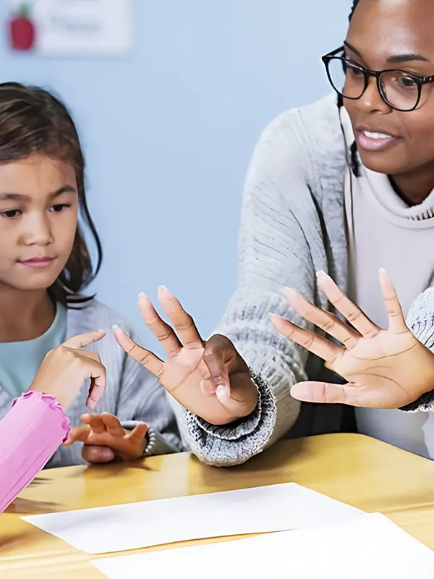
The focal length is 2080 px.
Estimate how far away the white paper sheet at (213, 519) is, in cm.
197.7
